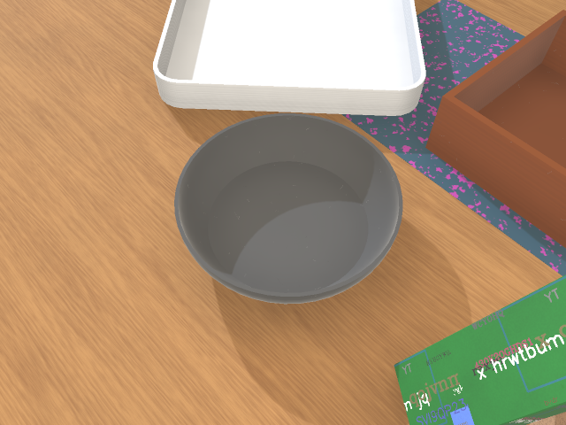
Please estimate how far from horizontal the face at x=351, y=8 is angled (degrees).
~0 deg.

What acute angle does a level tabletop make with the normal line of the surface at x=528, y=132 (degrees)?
~90 deg.

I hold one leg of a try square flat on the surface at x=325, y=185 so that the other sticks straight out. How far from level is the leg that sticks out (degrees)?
~90 deg.

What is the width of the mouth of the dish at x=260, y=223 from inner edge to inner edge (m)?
~0.14 m.

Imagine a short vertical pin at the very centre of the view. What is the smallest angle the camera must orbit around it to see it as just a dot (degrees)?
~35 deg.

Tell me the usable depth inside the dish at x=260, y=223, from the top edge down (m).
~0.03 m.

